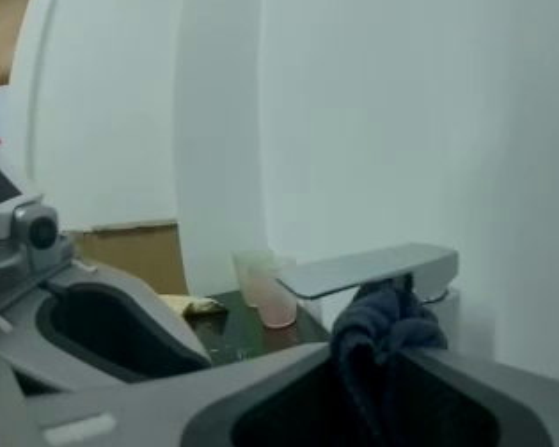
### How far into the scene is the spot at pixel (194, 298), counting from the camera? Reply in plain English.
The spot at pixel (194, 298) appears at a camera distance of 19.8 inches.

### How far into the scene is the chrome flat-spouted faucet at (368, 272), counting from the camera? Reply in plain English.
The chrome flat-spouted faucet at (368, 272) appears at a camera distance of 4.9 inches.

### How far into the scene is the spot at pixel (268, 277), counting from the camera? Reply in plain English.
The spot at pixel (268, 277) appears at a camera distance of 16.1 inches.

### How far into the scene is the spot at pixel (165, 64), counting from the camera? Reply in plain English.
The spot at pixel (165, 64) appears at a camera distance of 33.1 inches.

